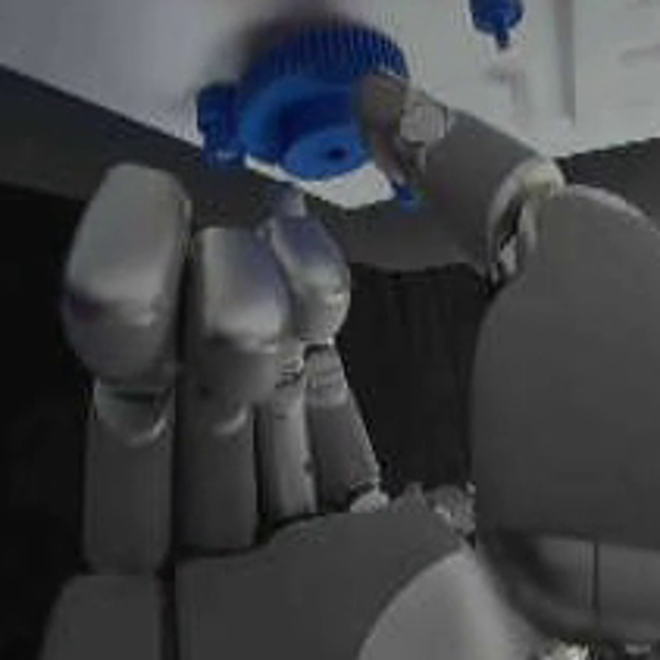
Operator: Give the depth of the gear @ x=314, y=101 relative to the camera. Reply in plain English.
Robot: Roughly 12.5cm from the viewpoint.
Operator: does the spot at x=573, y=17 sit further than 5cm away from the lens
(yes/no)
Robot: Yes.
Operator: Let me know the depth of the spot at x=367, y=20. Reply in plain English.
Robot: 11.3cm.
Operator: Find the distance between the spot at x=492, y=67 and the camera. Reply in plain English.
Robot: It's roughly 13.6cm from the lens.
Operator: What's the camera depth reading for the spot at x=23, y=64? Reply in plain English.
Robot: It's roughly 11.4cm from the lens.
